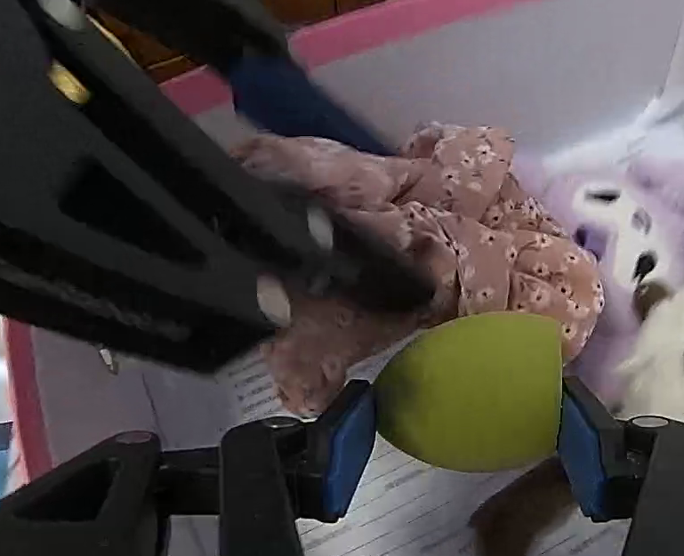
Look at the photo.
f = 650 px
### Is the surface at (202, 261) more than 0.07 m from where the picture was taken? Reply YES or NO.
YES.

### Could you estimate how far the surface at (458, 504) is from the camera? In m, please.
0.220 m.

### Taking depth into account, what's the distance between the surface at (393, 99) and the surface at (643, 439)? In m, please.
0.174 m.

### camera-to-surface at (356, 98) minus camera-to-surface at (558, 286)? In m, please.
0.057 m.

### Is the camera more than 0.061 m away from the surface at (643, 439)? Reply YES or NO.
YES.

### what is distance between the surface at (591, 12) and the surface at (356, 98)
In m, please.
0.106 m.

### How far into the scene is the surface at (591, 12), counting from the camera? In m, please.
0.243 m.

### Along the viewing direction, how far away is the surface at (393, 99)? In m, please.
0.241 m.

